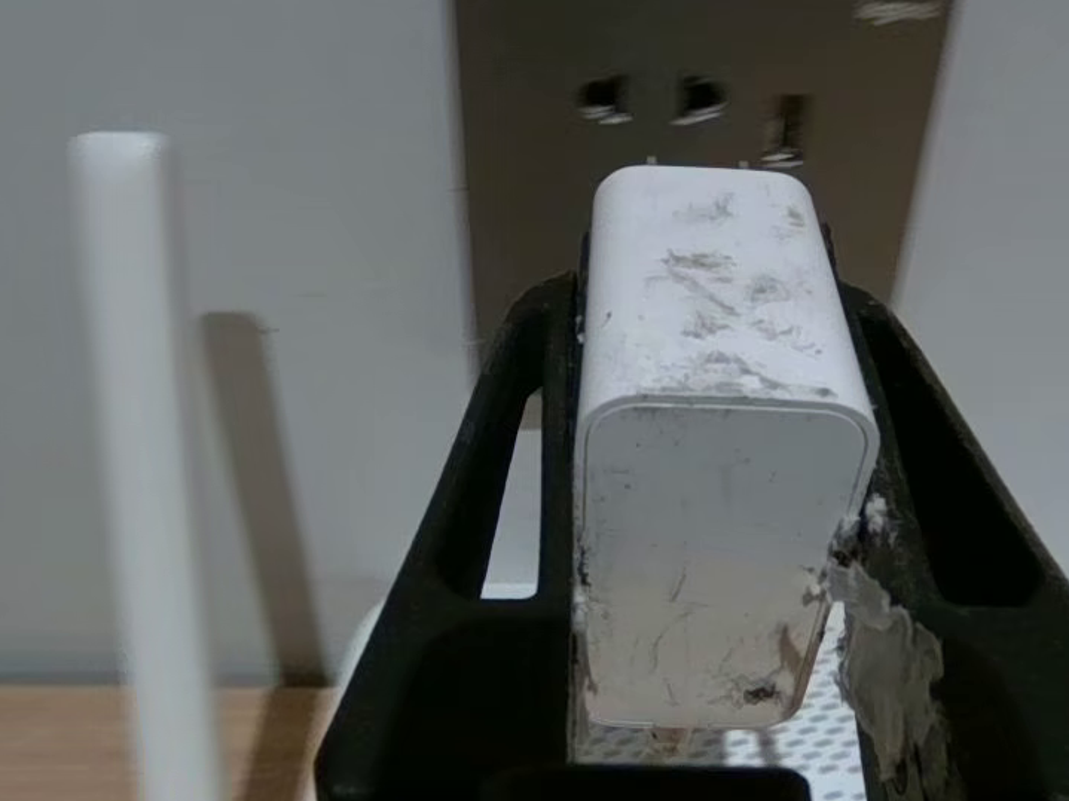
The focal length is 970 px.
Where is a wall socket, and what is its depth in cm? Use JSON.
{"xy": [668, 61], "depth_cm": 16.0}
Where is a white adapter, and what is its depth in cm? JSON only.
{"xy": [727, 425], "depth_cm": 8.5}
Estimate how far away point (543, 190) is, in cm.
17.2
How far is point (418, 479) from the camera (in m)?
0.22
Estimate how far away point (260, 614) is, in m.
0.24
